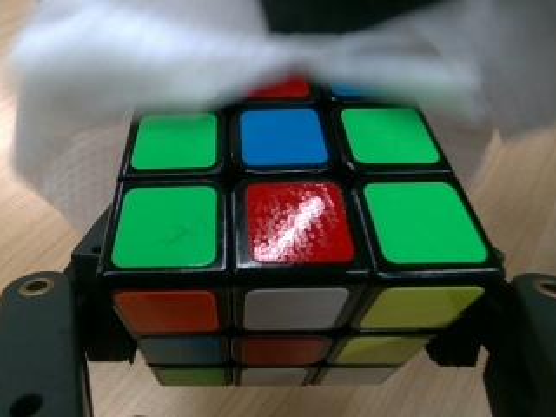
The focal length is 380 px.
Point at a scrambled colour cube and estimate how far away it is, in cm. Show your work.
Pixel: (280, 235)
Endpoints: (106, 231), (482, 231)
Size in pixels = 482 - 106 = 376 px
Real size ≈ 6.3 cm
Depth = focal length · real size / size in pixels = 380 · 6.3 / 376 = 6.4 cm
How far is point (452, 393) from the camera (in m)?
0.145
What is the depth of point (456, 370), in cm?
15.0
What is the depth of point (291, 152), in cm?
7.3
